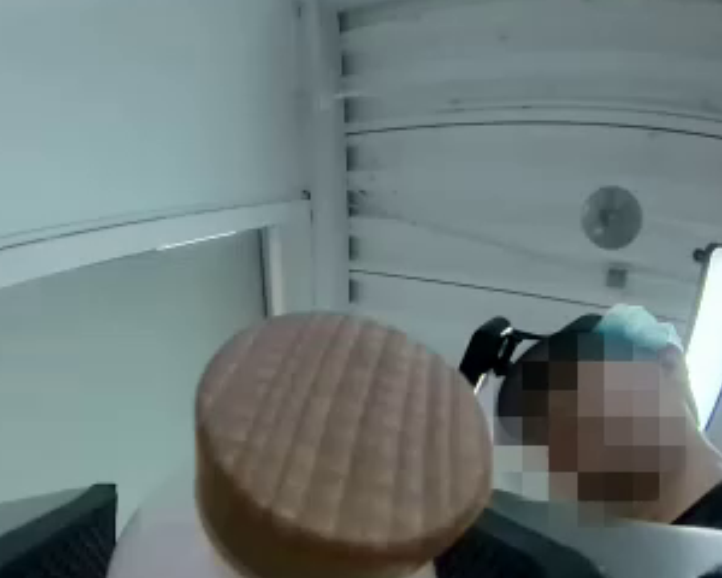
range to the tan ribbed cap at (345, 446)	5 cm
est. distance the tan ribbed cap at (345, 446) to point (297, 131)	191 cm
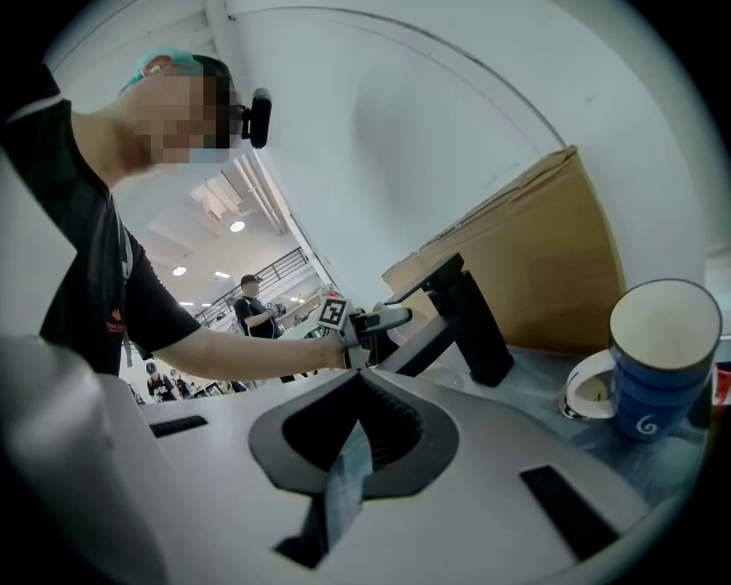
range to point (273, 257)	658 cm
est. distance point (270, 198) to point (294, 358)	616 cm
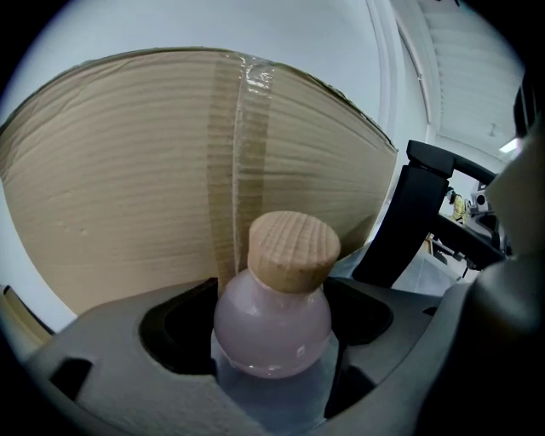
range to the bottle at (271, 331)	6 cm
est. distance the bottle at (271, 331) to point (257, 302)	2 cm
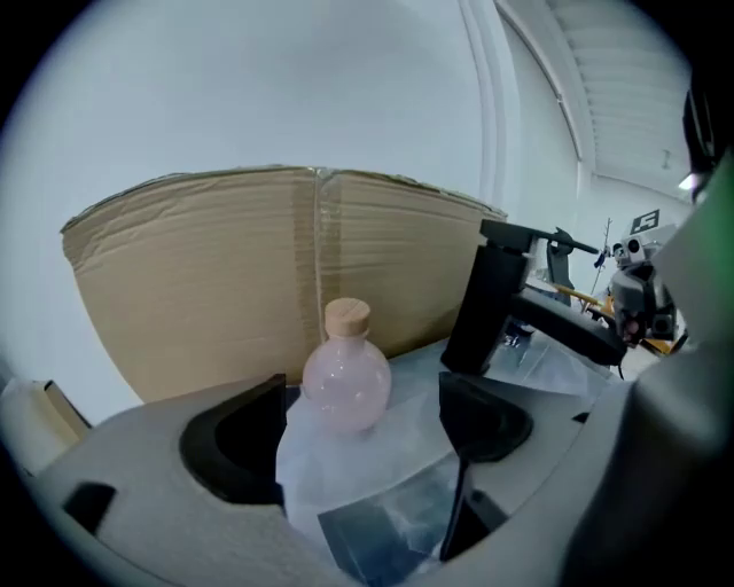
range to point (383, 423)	14 cm
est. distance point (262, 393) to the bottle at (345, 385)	6 cm
